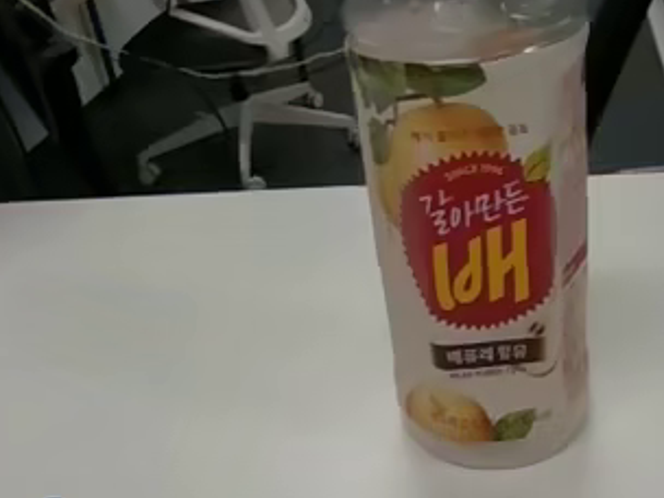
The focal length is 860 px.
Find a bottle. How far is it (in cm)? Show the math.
Pixel: (475, 140)
Edges: (358, 121), (584, 96)
Apparent size = sqrt((584 - 358)^2 + (121 - 96)^2) = 227 px
Actual size ≈ 6.4 cm
Distance from the camera = focal length * actual size / apparent size = 860 * 6.4 / 227 = 24.2 cm
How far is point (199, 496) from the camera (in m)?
0.29
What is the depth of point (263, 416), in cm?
32.4
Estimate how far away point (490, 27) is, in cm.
21.2
